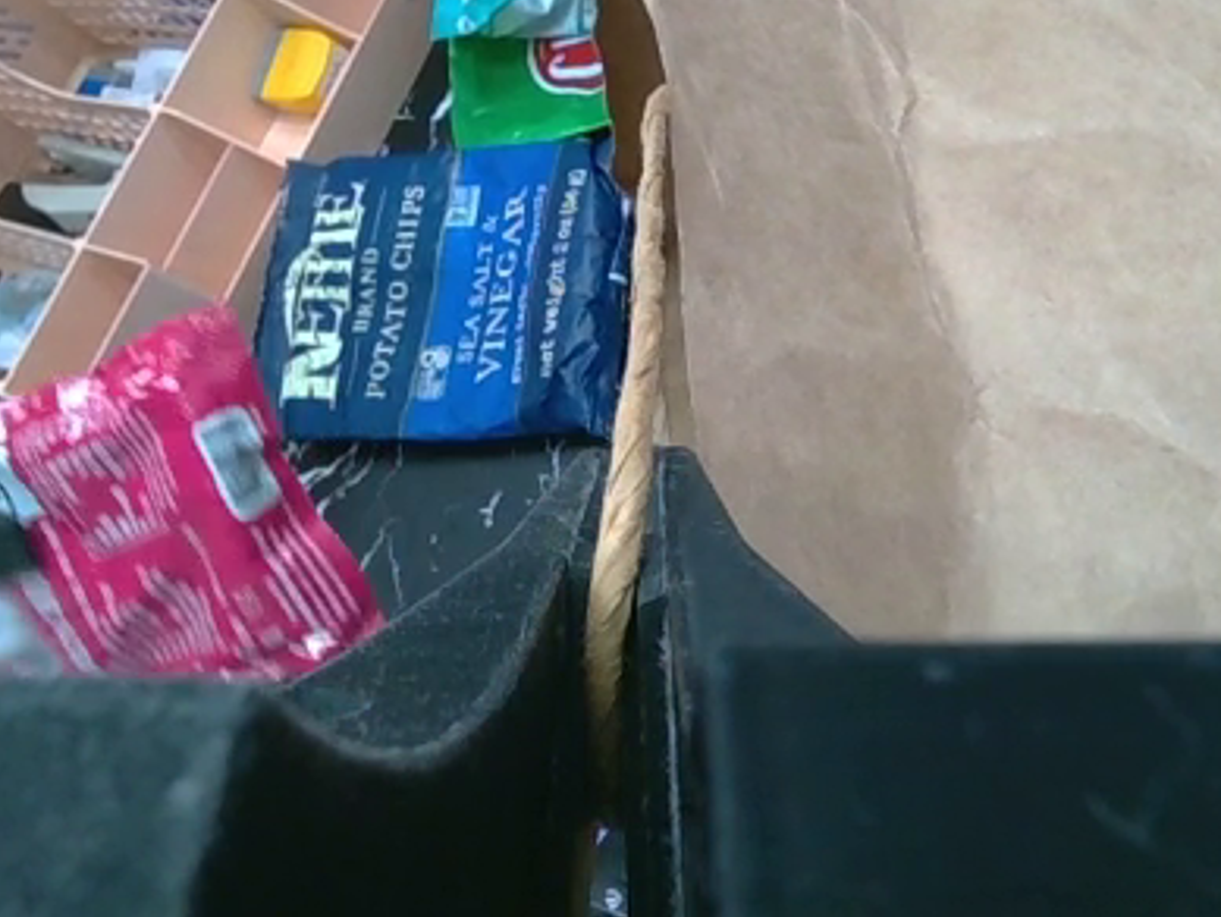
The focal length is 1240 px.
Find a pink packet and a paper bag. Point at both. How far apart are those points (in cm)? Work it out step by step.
Pink packet: pixel (183, 554), depth ≈ 27.1 cm
Paper bag: pixel (987, 108), depth ≈ 21.7 cm
Difference across the image ≈ 18.6 cm
Depth difference = 27.1 − 21.7 = 5.4 cm
Total distance = √(difference across the image² + depth difference²) = √(18.6² + 5.4²) = 19.4 cm
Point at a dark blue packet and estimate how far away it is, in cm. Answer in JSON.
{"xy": [444, 287], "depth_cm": 57.4}
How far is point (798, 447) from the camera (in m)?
0.18
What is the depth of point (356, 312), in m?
0.59
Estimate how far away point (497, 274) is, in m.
0.56
